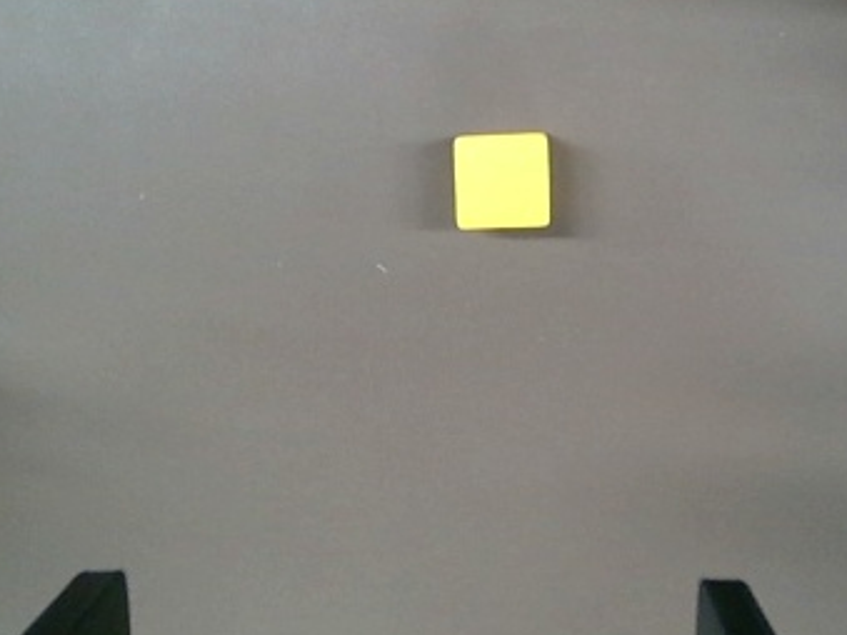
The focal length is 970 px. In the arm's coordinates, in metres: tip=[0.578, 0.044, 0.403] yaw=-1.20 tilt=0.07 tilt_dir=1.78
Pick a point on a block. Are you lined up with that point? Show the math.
Block: pixel (503, 183)
Going straight down, the gripper lands at: (511, 280)
Gap right in the picture ~ -0.002 m
Gap up in the picture ~ 0.059 m
Picture right, in the arm's axes = (cos(yaw), sin(yaw)) = (cos(-1.20), sin(-1.20)) = (0.362, -0.932)
Picture up, in the arm's axes = (-sin(yaw), cos(yaw)) = (0.932, 0.362)
Move = gap right * picture right + gap up * picture up = -0.002 * (0.362, -0.932) + 0.059 * (0.932, 0.362) = (0.054, 0.023) m
New position = tip + move = (0.578, 0.044) + (0.054, 0.023) = (0.632, 0.067) m
Length of the move = sqrt(0.054**2 + 0.023**2) = 0.059 m
Lined up (within 0.02 m)? 0.059 >= 0.02, so no
